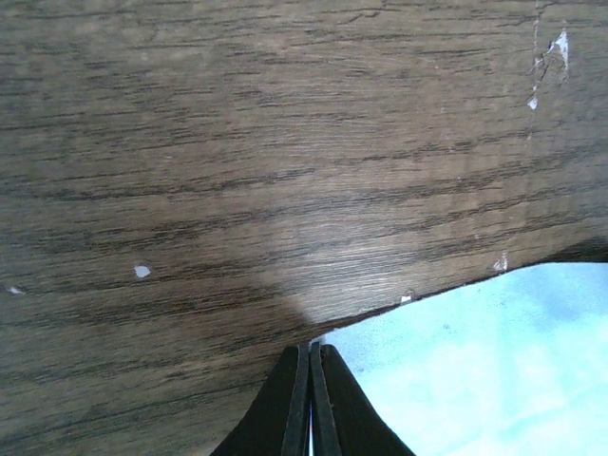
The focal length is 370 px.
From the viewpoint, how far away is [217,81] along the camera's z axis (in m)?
0.080

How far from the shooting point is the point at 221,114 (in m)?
0.082

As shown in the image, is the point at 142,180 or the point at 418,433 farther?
the point at 418,433

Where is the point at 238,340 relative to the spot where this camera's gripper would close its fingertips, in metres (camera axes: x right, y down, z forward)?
(-0.018, -0.008, -0.004)

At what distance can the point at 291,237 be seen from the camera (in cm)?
9.1

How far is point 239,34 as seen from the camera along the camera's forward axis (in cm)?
8.0

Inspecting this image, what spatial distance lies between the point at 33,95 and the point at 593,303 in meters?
0.166

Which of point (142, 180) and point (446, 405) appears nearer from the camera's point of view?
point (142, 180)

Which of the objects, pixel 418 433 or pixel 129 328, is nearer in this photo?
pixel 129 328

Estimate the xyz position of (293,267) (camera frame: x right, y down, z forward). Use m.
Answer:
(-0.004, 0.009, 0.093)

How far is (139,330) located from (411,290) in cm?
7.1

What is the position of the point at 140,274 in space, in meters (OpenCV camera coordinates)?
(-0.037, 0.009, 0.082)

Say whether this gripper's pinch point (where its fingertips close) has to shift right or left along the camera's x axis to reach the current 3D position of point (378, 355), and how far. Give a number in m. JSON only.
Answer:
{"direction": "right", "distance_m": 0.019}

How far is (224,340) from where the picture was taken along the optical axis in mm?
90

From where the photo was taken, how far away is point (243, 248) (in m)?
0.088

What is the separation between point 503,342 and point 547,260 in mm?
30

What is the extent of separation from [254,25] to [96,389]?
0.089 meters

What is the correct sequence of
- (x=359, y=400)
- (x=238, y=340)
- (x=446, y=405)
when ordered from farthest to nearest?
(x=446, y=405) → (x=238, y=340) → (x=359, y=400)

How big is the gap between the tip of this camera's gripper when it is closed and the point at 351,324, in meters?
0.016

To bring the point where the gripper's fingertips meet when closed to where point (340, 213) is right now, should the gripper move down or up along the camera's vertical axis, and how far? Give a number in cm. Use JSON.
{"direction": "up", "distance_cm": 3.9}

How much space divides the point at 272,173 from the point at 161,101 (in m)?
0.028

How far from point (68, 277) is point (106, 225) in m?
0.014

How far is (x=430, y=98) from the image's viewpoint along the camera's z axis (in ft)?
0.315

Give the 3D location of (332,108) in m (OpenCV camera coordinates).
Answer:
(0.006, -0.029, 0.089)

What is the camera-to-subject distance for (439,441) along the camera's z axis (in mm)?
114

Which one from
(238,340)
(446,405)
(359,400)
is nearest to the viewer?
(359,400)

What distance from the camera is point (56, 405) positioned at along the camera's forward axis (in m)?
0.081
